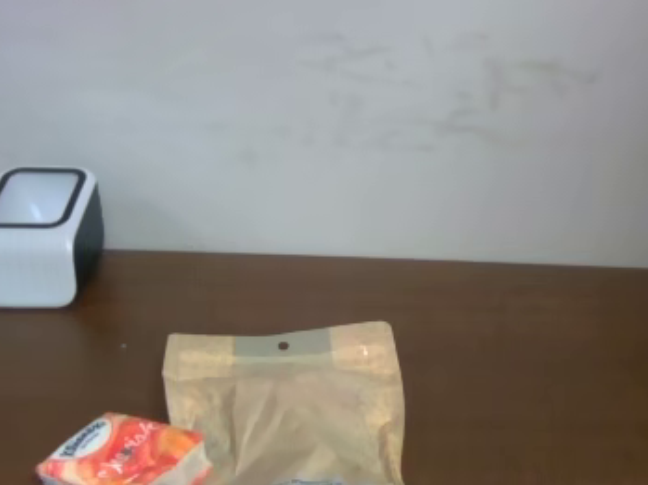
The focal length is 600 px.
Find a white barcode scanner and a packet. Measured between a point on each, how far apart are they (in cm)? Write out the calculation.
White barcode scanner: pixel (30, 251), depth ≈ 48.5 cm
Packet: pixel (129, 465), depth ≈ 30.1 cm
Gap in the image plane ≈ 19.7 cm
Depth gap = 48.5 - 30.1 = 18.4 cm
Distance = sqrt(gap in the image plane^2 + depth gap^2) = sqrt(19.7^2 + 18.4^2) = 27.0 cm
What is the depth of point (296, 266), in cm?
60.4
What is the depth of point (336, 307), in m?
0.530
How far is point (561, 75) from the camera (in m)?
0.554
